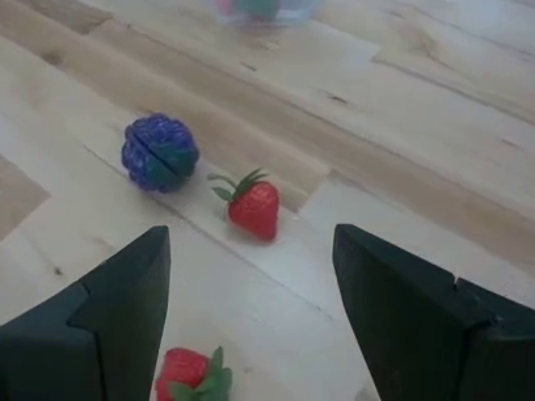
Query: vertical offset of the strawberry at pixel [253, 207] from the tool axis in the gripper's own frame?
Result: 55 millimetres down
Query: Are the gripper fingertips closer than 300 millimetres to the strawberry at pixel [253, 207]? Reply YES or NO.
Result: YES
